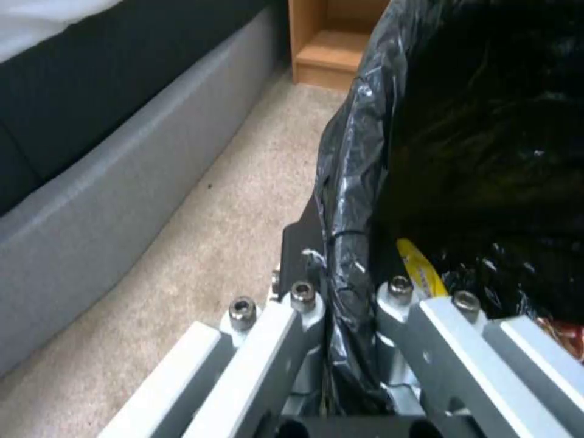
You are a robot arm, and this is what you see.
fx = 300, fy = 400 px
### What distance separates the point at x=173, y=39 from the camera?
54.6 cm

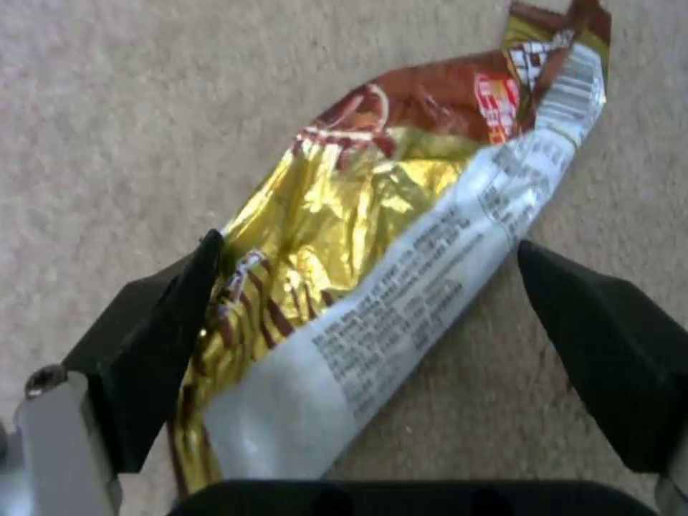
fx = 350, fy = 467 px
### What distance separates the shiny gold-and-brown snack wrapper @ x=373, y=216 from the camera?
11.9 cm

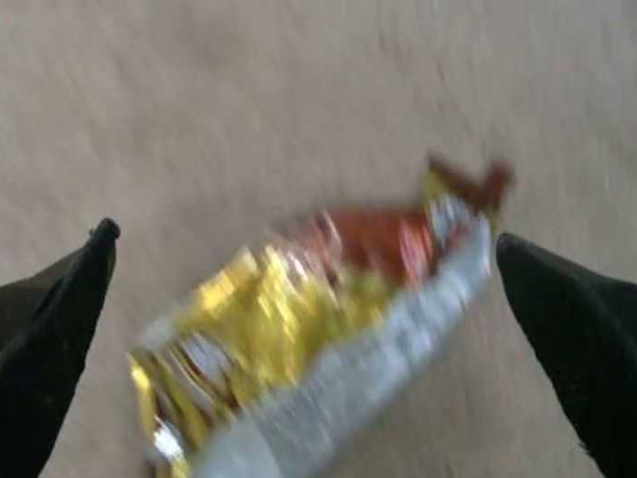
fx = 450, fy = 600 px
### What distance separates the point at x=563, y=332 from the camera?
10.4 cm

